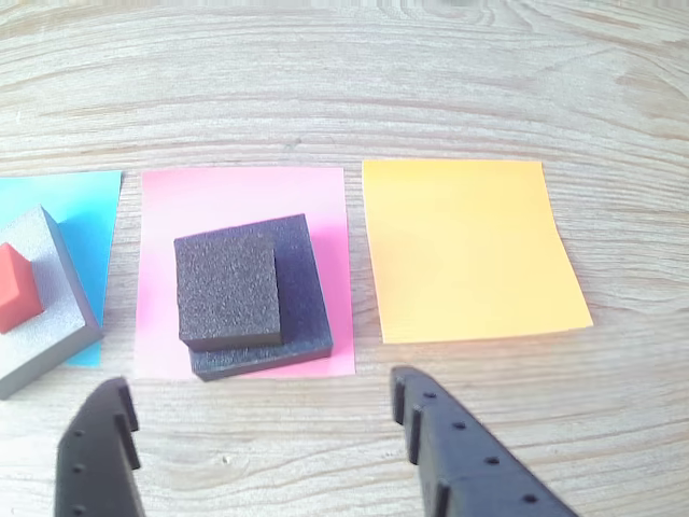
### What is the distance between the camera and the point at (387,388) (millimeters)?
278

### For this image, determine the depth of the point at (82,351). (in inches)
10.8

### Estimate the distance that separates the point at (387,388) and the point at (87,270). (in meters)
0.246

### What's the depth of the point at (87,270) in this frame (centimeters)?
29.0

